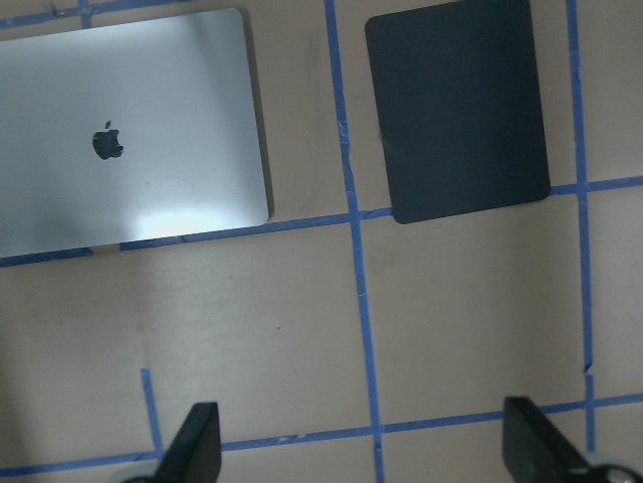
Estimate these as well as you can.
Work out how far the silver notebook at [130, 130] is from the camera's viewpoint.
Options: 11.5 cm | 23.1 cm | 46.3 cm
46.3 cm
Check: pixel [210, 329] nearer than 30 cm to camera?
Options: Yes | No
No
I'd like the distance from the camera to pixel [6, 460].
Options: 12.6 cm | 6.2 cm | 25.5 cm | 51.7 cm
51.7 cm
